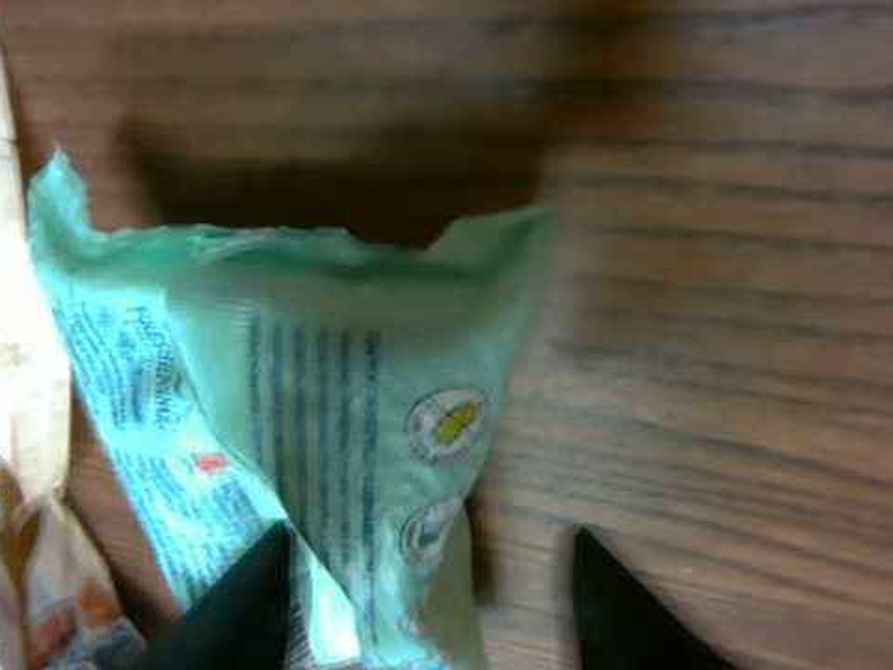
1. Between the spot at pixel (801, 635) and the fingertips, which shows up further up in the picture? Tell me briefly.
The fingertips are further up in the picture.
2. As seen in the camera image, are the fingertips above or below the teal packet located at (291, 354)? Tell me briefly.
The fingertips appear below the teal packet located at (291, 354) in the camera image.
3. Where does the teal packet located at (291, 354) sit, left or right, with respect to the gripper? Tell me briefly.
Relative to my fingers, the teal packet located at (291, 354) is on my left.
